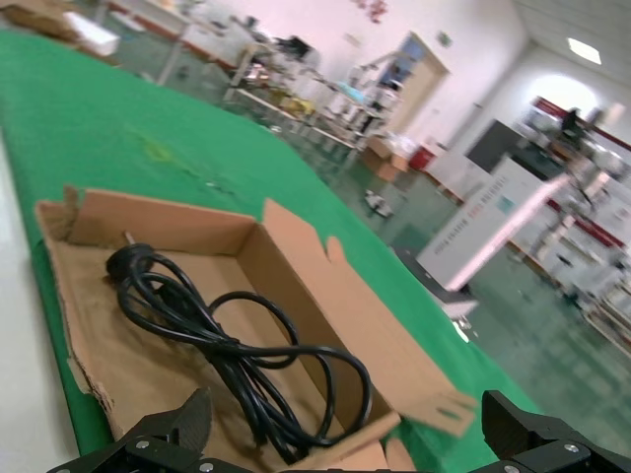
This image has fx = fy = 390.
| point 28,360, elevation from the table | 0.0 cm |
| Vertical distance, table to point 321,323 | 4.1 cm |
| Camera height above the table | 23.8 cm |
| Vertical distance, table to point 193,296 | 3.7 cm |
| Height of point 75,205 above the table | 3.9 cm |
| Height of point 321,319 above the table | 4.4 cm |
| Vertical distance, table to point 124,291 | 2.7 cm |
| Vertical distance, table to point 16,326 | 0.0 cm |
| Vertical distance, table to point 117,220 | 3.4 cm |
